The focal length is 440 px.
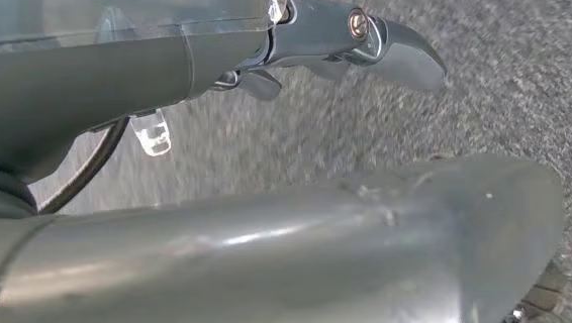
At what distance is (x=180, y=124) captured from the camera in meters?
0.524

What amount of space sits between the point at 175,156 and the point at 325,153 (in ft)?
0.685

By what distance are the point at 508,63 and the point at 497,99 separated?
27mm

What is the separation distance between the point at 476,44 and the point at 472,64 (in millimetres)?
14

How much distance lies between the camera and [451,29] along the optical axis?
13.11 inches

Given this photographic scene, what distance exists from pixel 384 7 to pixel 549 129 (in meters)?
0.164

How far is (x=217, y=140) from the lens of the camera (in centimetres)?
48.9

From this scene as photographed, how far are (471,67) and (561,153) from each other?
0.091 m

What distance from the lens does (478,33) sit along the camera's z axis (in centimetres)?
32.1

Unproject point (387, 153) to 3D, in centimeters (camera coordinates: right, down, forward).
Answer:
(8.8, -0.6, 37.2)

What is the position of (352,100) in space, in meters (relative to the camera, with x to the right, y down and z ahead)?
(0.059, -0.054, 0.388)

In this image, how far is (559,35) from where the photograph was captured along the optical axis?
0.946 ft

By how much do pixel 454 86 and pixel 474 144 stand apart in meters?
0.048

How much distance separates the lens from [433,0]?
0.340 m

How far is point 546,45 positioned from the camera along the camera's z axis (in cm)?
29.4

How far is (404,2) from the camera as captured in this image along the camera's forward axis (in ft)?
1.162

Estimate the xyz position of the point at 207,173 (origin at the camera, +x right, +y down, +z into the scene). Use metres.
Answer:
(-0.086, 0.014, 0.502)

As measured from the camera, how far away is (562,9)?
0.287 metres
